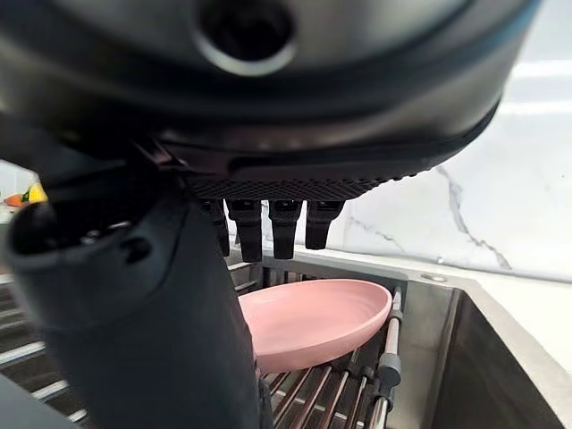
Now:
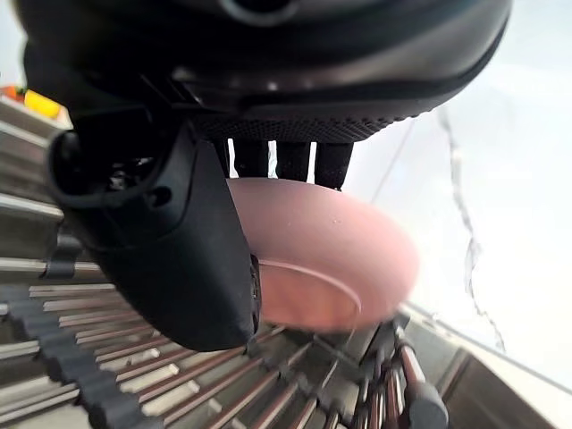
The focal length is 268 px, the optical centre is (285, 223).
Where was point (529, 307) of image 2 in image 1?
[513, 204]
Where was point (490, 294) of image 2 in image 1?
[476, 204]
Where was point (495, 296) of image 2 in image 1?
[481, 204]
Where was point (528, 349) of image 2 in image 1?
[522, 239]
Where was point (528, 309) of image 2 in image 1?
[513, 206]
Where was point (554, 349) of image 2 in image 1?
[544, 232]
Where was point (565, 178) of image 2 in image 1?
[515, 75]
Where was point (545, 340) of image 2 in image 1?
[534, 226]
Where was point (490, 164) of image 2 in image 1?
hidden
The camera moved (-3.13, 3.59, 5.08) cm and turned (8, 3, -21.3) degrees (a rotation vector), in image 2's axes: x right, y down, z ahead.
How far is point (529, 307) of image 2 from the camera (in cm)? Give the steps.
In image 1: (513, 204)
Lens distortion: small
Without the rotation = (513, 204) rotated by (-8, -3, 21.3) degrees = (479, 321)
Parallax in x = 479 − 529 = -50 px
Pixels from centre = 479 − 285 = 194 px
Depth = (focal length × move right − pixels from centre × move ahead) / parallax = (268 × (-3.13) − 194 × 5.08) / (-50) = (-838.84 − 985.52) / (-50) = -1824.36 / (-50) = 36.5 cm
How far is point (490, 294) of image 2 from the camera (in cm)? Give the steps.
In image 1: (476, 204)
Lens distortion: small
Without the rotation = (476, 204) rotated by (-8, -3, 21.3) degrees = (446, 308)
Parallax in x = 446 − 490 = -44 px
Pixels from centre = 446 − 285 = 161 px
Depth = (focal length × move right − pixels from centre × move ahead) / parallax = (268 × (-3.13) − 161 × 5.08) / (-44) = (-838.84 − 817.88) / (-44) = -1656.72 / (-44) = 37.7 cm
